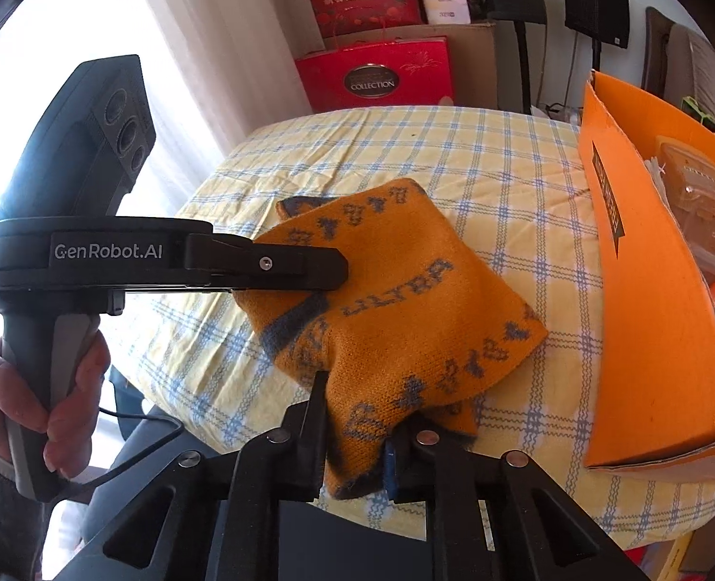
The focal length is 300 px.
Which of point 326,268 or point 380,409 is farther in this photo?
point 326,268

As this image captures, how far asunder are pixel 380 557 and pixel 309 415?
0.091 meters

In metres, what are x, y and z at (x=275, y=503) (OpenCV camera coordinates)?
(-0.019, 0.050, 0.054)

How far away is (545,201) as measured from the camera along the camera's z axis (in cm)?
18.6

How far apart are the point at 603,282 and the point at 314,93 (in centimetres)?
64.3

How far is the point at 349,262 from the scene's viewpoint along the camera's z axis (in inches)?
5.30

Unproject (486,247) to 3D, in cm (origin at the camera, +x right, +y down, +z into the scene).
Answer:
(8.2, -2.8, 17.6)

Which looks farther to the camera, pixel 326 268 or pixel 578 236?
pixel 578 236

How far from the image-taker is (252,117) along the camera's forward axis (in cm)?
42.4

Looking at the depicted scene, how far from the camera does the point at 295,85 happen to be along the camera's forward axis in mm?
447

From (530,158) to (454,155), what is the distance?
0.074 meters

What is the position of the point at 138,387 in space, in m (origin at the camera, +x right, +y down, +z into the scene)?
(-0.182, 0.079, 0.185)

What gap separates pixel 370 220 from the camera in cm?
14.5

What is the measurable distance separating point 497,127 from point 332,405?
315 mm

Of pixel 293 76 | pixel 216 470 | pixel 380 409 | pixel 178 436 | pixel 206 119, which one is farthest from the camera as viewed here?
pixel 293 76

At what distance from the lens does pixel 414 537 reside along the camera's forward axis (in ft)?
0.320

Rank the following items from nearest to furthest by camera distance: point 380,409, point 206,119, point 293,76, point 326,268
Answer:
1. point 380,409
2. point 326,268
3. point 206,119
4. point 293,76

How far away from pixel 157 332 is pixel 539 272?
28.4 centimetres

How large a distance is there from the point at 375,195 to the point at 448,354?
0.093 meters

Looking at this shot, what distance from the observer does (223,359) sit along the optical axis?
172 mm

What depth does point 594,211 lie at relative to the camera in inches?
6.58

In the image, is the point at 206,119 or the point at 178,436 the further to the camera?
the point at 206,119

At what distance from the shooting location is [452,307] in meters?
0.113
